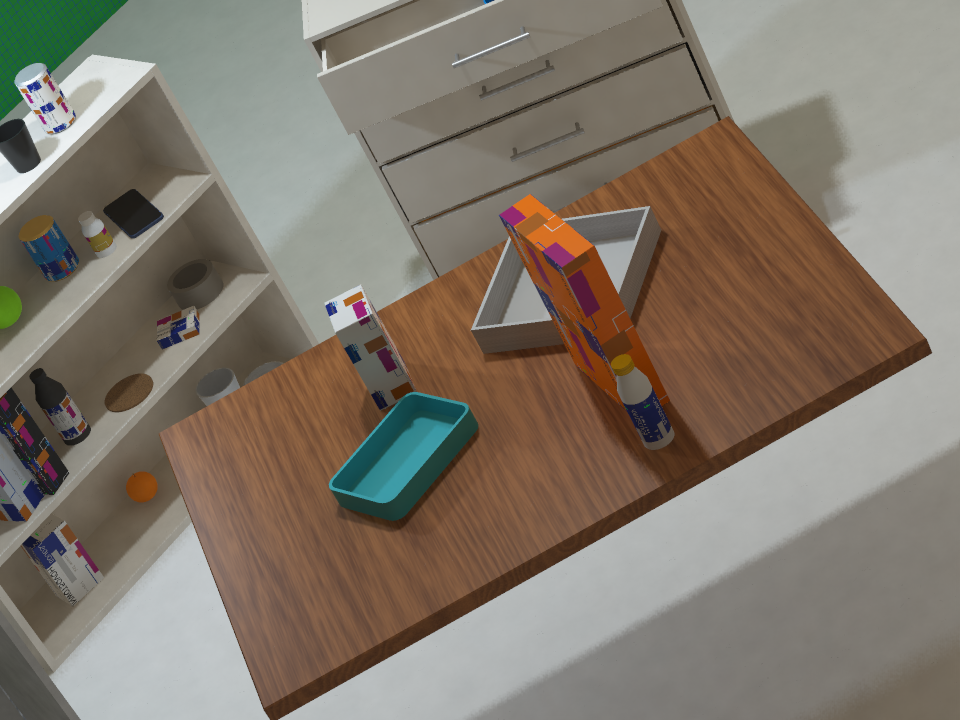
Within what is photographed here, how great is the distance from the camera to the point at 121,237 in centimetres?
511.0

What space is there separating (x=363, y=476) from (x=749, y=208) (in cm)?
72.1

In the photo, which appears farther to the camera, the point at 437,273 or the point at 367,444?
the point at 437,273

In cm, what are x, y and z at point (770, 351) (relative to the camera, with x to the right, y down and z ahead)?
(41.4, -1.2, 381.8)

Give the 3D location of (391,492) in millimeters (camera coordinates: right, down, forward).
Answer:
(-130, 194, 3922)

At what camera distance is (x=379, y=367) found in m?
4.045

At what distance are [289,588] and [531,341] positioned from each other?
535 mm

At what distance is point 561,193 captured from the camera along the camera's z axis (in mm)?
5144

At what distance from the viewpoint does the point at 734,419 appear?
147.17 inches

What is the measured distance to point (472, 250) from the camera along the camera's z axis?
520.6 centimetres

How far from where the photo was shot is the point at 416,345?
13.710 ft

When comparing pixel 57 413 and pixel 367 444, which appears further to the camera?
pixel 57 413

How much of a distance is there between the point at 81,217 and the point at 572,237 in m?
1.620

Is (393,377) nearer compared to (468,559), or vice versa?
(468,559)

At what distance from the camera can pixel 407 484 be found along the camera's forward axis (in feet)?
12.685

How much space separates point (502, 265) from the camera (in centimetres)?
416.6

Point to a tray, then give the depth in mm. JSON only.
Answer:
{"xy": [403, 455], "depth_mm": 3977}

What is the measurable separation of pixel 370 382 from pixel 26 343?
113.0 cm
